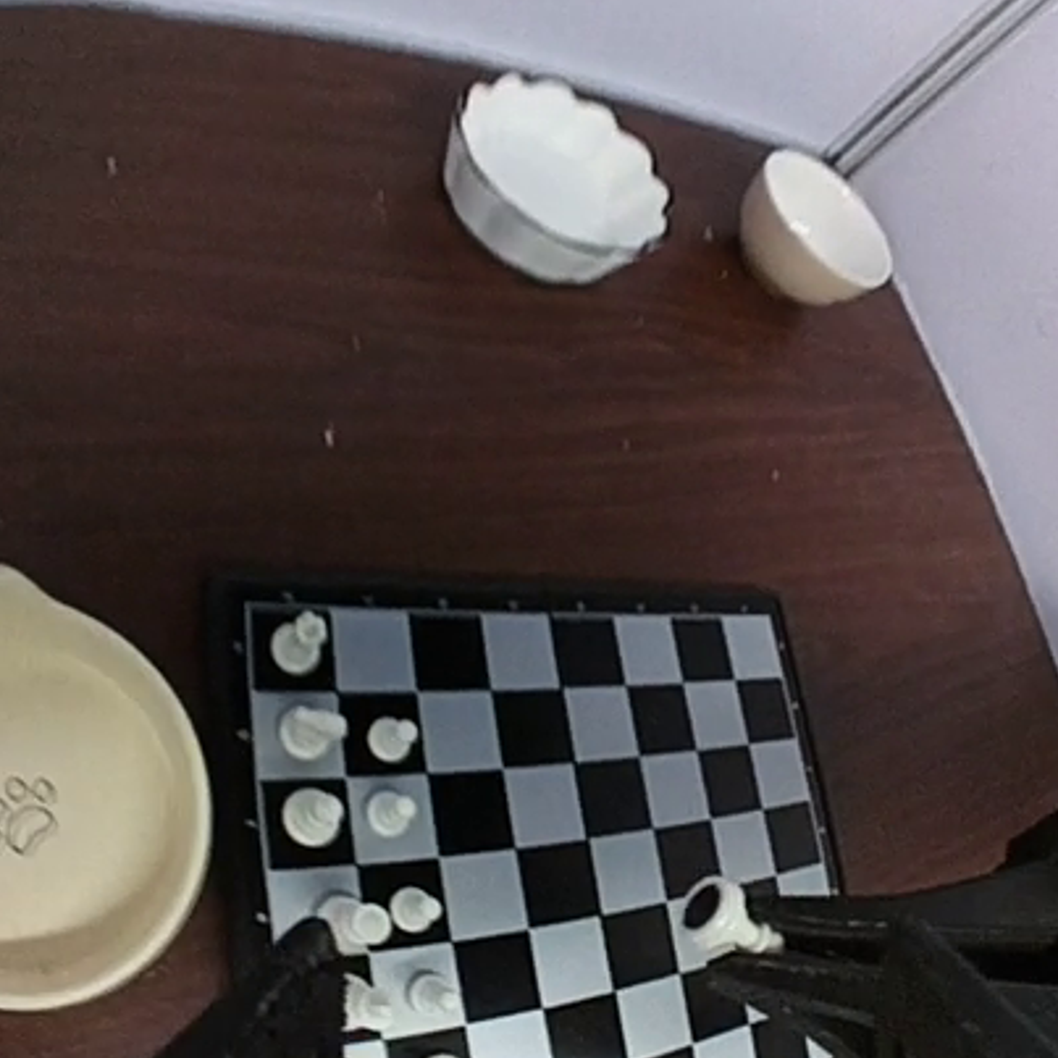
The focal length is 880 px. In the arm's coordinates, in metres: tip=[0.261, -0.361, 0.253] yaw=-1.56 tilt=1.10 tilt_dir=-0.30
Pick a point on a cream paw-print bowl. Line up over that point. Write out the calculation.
Cream paw-print bowl: pixel (6, 762)
Where the gripper would land: (262, 983)
Gap right in the picture: about -0.100 m
Gap up in the picture: about 0.053 m
Picture right, in the arm's axes = (cos(yaw), sin(yaw)) = (cos(-1.56), sin(-1.56)) = (0.011, -1.000)
Picture up, in the arm's axes = (-sin(yaw), cos(yaw)) = (1.000, 0.011)
Move = gap right * picture right + gap up * picture up = -0.100 * (0.011, -1.000) + 0.053 * (1.000, 0.011) = (0.052, 0.101) m
Target = tip + move = (0.261, -0.361) + (0.052, 0.101) = (0.313, -0.260) m
Distance to move = sqrt(0.052^2 + 0.101^2) = 0.114 m
Lined up before moving (within 0.02 m)? 0.114 >= 0.02, so no
